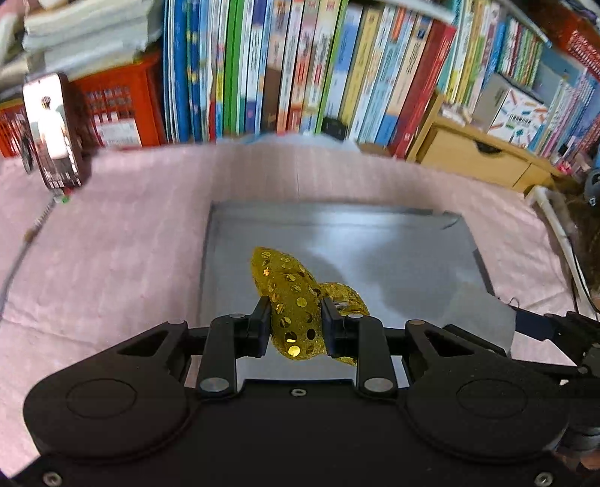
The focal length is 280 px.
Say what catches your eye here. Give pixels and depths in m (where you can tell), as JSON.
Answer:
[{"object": "gold sequin bow", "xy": [290, 300], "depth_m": 0.139}, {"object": "foam", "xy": [476, 311]}]

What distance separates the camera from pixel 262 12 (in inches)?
9.78

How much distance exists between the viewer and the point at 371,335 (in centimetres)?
8.4

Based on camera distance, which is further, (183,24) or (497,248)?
(497,248)

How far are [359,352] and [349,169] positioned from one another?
33.0 centimetres

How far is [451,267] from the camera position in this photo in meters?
0.299

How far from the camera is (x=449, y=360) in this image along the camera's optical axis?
0.064 meters

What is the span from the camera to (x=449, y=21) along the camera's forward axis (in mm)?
234

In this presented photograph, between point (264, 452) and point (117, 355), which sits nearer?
point (264, 452)

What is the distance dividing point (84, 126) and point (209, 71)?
0.661 ft

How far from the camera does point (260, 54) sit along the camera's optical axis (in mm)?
299

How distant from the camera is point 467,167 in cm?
40.2

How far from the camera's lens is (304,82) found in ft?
1.137

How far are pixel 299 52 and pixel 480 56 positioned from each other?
29.1cm

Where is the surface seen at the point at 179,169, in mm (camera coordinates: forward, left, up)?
(329, 152, 85)

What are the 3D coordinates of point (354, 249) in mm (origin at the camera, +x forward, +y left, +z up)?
(294, -59, -14)

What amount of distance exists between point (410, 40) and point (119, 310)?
0.465 meters

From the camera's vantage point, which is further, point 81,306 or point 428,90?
point 428,90
